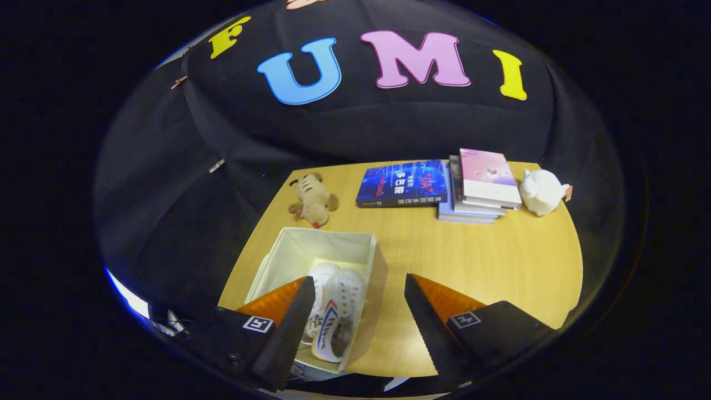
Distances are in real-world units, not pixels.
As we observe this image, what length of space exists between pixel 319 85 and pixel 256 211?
0.900 meters

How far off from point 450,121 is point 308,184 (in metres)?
0.619

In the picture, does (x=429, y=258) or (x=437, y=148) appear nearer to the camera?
(x=429, y=258)

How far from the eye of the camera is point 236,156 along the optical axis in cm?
82.7

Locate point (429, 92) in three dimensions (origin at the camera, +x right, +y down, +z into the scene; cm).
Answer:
(25.0, -47.9, 50.4)

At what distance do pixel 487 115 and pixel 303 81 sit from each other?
0.751 m

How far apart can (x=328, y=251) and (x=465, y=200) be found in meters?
0.361

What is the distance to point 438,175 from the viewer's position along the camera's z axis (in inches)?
19.58

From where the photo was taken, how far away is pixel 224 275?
72.3cm

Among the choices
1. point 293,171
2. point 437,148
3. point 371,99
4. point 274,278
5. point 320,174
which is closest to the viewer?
point 274,278

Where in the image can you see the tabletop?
[489,267]

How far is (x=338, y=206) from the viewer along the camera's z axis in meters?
0.606

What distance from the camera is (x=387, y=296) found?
359mm

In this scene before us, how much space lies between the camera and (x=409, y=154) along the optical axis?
2.428 ft

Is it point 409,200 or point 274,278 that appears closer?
point 274,278

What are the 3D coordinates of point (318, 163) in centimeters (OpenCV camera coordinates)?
(-20.9, -24.9, 85.8)

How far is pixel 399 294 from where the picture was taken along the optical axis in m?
0.356

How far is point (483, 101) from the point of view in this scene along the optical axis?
468 millimetres
